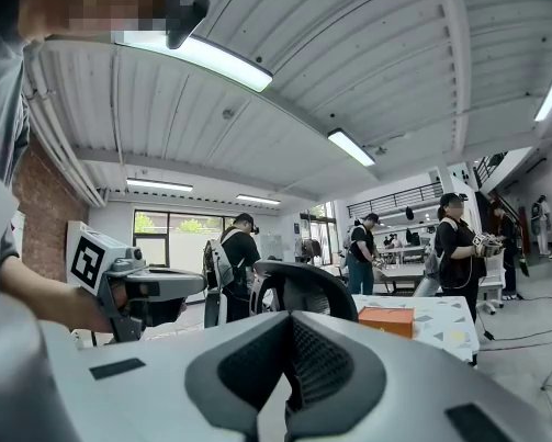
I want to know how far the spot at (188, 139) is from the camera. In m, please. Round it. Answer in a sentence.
It's 2.3 meters away.
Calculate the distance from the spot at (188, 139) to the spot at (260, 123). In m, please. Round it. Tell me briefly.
Somewhere around 1.1 meters.
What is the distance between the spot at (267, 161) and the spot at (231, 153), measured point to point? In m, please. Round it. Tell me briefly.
Roughly 0.7 meters in a straight line.
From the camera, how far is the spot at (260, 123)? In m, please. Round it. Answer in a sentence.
The spot at (260, 123) sits about 2.1 meters away.
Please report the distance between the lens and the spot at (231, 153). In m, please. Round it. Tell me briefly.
About 2.8 meters.
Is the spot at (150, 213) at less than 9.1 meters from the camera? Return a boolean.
true
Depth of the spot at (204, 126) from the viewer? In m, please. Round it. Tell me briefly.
About 2.1 meters.
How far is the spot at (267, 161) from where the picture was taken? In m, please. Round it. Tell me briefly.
Roughly 3.1 meters from the viewpoint.
